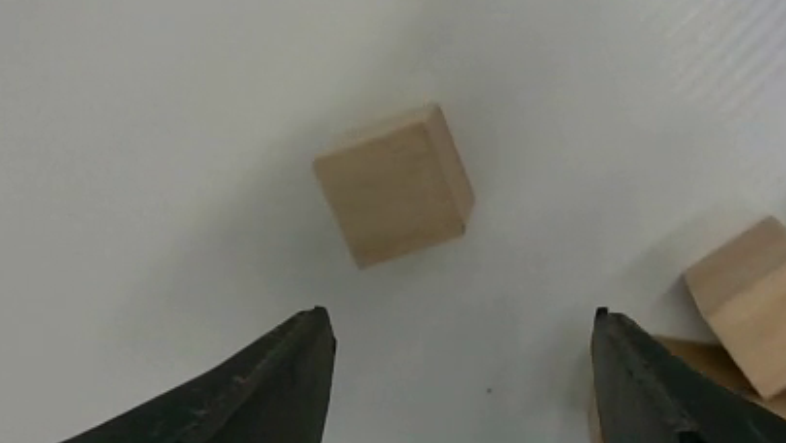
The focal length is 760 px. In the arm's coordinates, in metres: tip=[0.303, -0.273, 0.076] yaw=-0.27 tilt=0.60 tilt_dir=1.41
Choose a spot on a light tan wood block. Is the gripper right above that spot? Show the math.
Light tan wood block: at (396, 187)
Spot straight below the gripper: (486, 232)
Offset right in the image ≈ -0.019 m
Offset up in the image ≈ 0.020 m
Image right, in the arm's axes = (cos(yaw), sin(yaw)) = (cos(-0.27), sin(-0.27)) = (0.964, -0.267)
Image up, in the arm's axes = (-sin(yaw), cos(yaw)) = (0.267, 0.964)
Move = offset right × image right + offset up × image up = -0.019 × (0.964, -0.267) + 0.020 × (0.267, 0.964) = (-0.013, 0.024) m
Target = tip + move = (0.303, -0.273) + (-0.013, 0.024) = (0.290, -0.249) m
Distance to move = √((-0.013)² + 0.024²) = 0.027 m
Lined up (within 0.02 m)? 0.027 ≥ 0.02, so no
